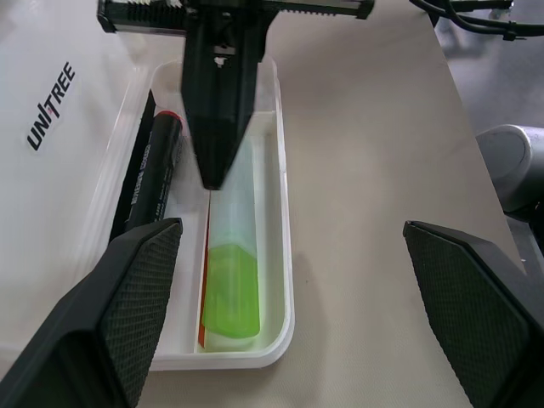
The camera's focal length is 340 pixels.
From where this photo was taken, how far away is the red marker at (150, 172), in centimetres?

Somewhere near 15.4 centimetres.

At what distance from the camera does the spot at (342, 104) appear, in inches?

Somewhere near 7.7 inches.

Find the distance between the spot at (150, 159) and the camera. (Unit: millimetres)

The depth is 158 millimetres.

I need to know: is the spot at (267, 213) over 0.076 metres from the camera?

Yes.

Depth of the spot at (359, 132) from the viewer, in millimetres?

The depth is 183 millimetres.

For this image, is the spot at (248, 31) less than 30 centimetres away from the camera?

Yes.

